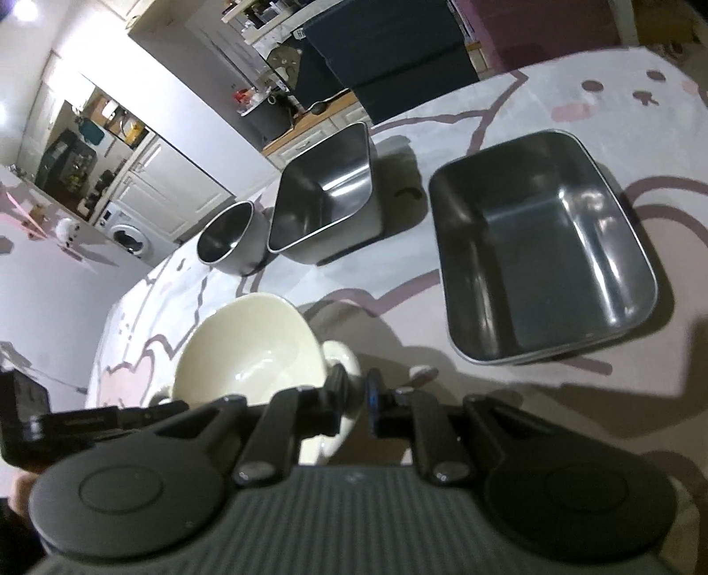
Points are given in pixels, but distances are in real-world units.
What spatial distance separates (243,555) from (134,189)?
278.0cm

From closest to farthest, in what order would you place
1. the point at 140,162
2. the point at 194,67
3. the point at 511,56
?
1. the point at 511,56
2. the point at 194,67
3. the point at 140,162

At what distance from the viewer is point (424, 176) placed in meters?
0.265

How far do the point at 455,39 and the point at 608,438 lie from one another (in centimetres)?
93.1

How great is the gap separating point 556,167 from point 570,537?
205mm

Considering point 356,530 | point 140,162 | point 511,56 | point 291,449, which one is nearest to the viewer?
point 356,530

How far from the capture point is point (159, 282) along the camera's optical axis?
0.531m

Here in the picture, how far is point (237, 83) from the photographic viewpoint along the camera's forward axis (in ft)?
5.785

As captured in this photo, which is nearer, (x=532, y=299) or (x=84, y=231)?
(x=532, y=299)

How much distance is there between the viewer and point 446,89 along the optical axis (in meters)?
0.779

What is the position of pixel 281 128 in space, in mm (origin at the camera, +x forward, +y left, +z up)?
(1789, 447, 1061)

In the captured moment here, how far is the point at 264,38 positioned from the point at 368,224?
1.793 meters

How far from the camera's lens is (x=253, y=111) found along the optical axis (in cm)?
165.0

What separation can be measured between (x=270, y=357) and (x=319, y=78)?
186.1 centimetres

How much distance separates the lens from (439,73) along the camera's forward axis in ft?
2.428

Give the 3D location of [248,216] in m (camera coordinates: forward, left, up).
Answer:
(0.351, 0.119, 0.096)

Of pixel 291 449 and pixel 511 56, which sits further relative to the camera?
pixel 511 56

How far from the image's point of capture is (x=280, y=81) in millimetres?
1640

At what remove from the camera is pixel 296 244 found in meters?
0.251

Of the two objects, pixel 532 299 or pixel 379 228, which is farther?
pixel 379 228

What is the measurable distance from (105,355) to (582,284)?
33.42 inches

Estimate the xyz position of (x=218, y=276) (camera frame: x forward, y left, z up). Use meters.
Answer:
(0.389, 0.170, 0.031)

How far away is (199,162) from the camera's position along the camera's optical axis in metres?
1.897
